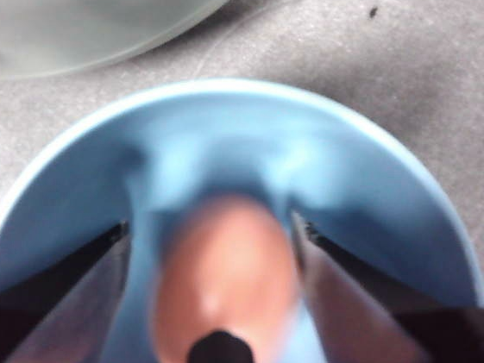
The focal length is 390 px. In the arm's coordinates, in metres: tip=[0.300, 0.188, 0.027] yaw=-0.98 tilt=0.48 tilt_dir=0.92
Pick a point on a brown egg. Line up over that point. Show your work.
Brown egg: pixel (229, 278)
Spot straight below the gripper: (214, 231)
Offset right in the picture ~ 0.008 m
Offset up in the picture ~ -0.010 m
Picture right, in the arm's axes = (cos(yaw), sin(yaw)) = (cos(-0.98), sin(-0.98)) = (0.557, -0.830)
Picture up, in the arm's axes = (-sin(yaw), cos(yaw)) = (0.830, 0.557)
Move = offset right * picture right + offset up * picture up = 0.008 * (0.557, -0.830) + (-0.010) * (0.830, 0.557) = (-0.004, -0.012) m
New position = tip + move = (0.300, 0.188) + (-0.004, -0.012) = (0.296, 0.176) m
Length of the move = sqrt((-0.004)**2 + (-0.012)**2) = 0.013 m
Lined up to begin with (within 0.02 m)? 0.013 < 0.02, so yes
